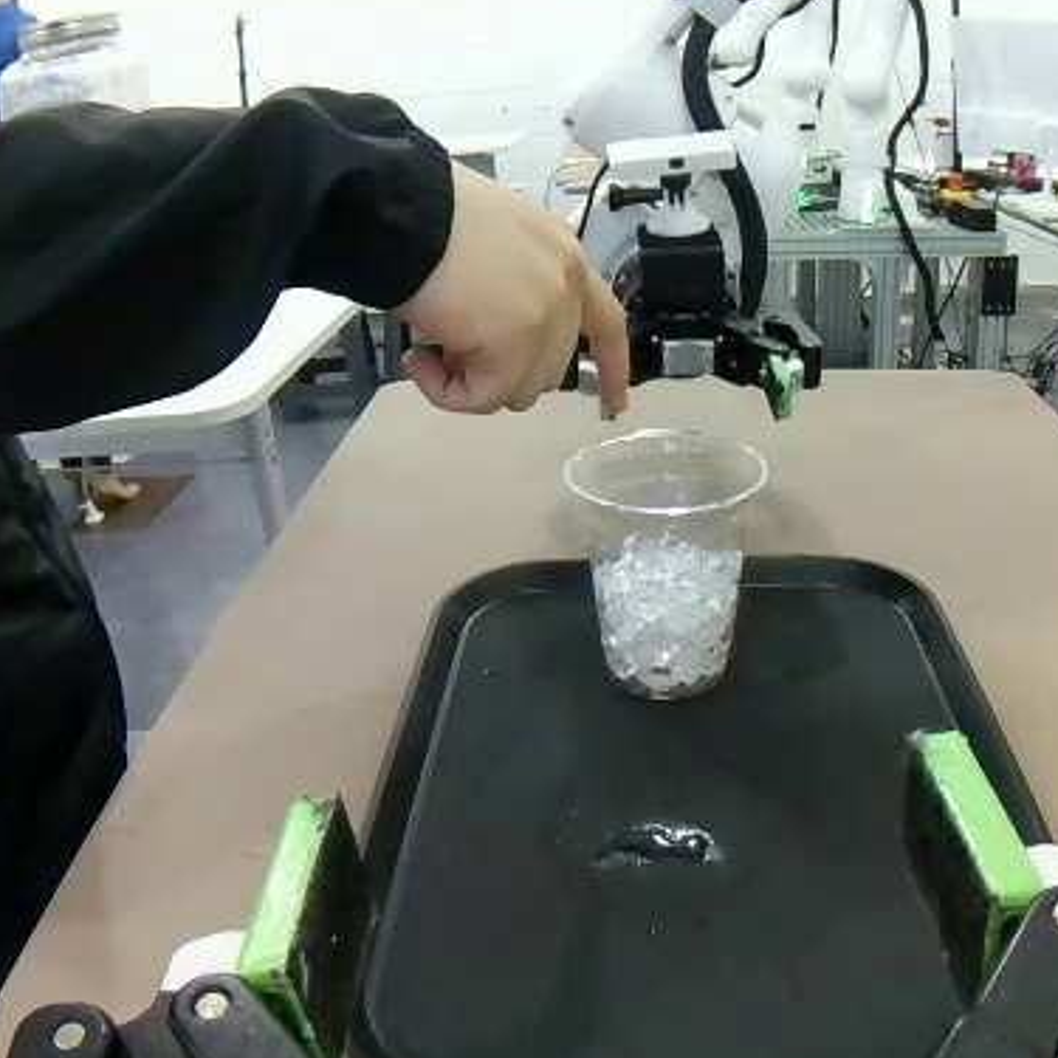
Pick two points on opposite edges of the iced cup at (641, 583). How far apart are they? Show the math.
True span ≈ 12.0 cm
Edge pixels: (621, 679), (674, 434)
Span in the image = √((674 − 621)² + (679 − 434)²) = 251 px
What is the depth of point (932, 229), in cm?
238.2
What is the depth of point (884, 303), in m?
2.395
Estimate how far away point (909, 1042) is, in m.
0.290
